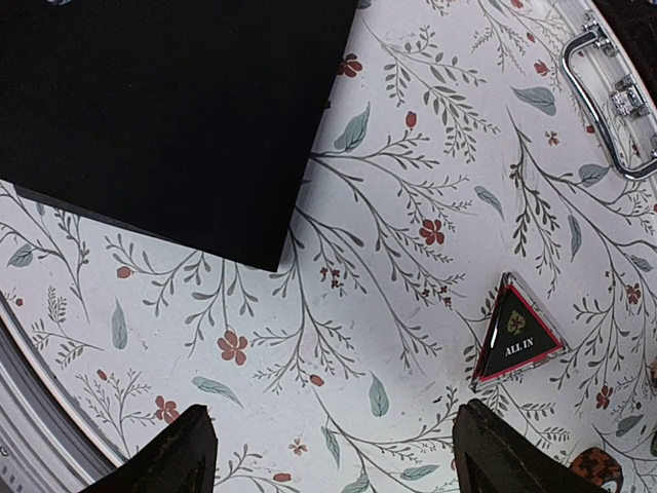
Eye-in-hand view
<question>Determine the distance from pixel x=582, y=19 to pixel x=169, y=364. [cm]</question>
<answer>Roughly 34.6 cm.</answer>
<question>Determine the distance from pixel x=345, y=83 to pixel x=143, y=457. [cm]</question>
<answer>Roughly 18.8 cm.</answer>
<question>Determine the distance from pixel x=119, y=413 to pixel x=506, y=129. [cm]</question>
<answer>Roughly 29.4 cm.</answer>
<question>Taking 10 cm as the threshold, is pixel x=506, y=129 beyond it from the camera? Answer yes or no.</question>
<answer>yes</answer>
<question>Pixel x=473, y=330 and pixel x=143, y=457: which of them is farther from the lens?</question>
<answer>Pixel x=473, y=330 sits farther back.</answer>
